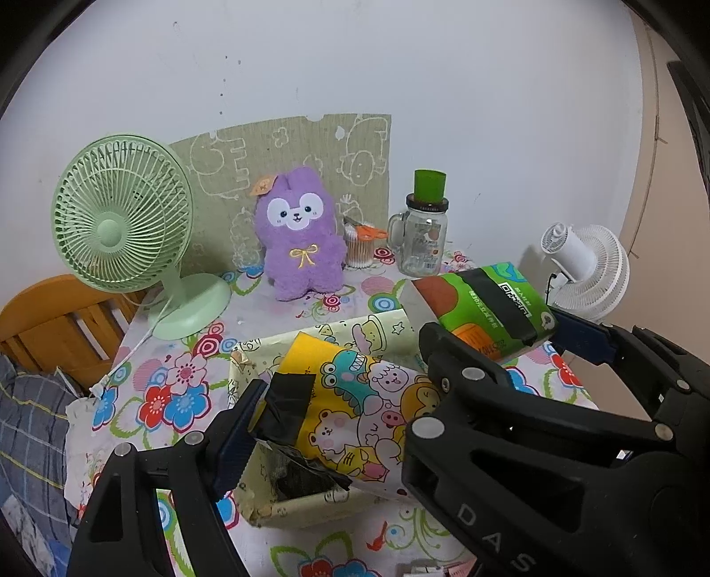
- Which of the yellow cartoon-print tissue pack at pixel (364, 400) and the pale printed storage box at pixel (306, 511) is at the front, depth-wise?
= yellow cartoon-print tissue pack
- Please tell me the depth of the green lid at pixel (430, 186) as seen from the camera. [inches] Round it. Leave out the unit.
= 15
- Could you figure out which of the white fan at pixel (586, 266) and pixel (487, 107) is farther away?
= white fan at pixel (586, 266)
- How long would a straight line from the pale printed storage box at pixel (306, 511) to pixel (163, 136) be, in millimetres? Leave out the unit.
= 564
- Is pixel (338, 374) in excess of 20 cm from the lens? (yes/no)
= no
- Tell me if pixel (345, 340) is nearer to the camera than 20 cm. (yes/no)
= no
